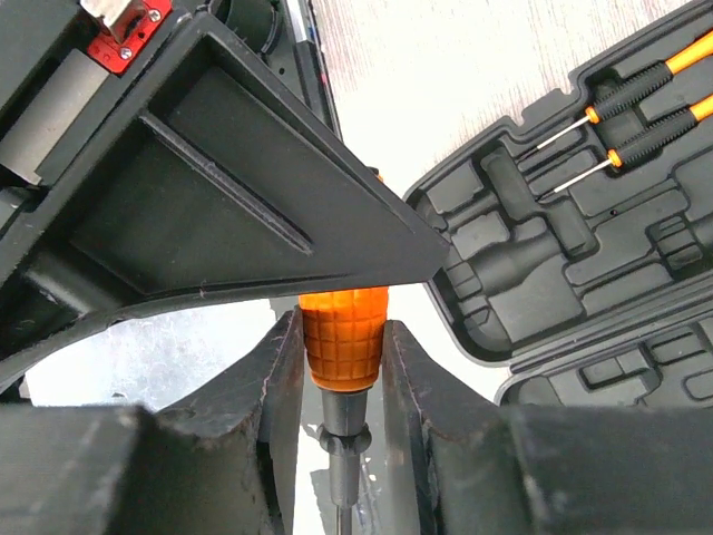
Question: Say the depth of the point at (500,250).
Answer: About 338 mm.

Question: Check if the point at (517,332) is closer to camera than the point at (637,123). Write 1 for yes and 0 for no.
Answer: 0

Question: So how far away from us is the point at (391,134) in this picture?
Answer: About 385 mm.

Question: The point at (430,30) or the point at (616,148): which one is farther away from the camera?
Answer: The point at (430,30).

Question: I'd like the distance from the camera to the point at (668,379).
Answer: About 305 mm.

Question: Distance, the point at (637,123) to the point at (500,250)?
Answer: About 113 mm.

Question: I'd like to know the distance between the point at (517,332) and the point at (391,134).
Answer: About 181 mm.

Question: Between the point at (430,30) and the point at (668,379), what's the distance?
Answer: About 293 mm.

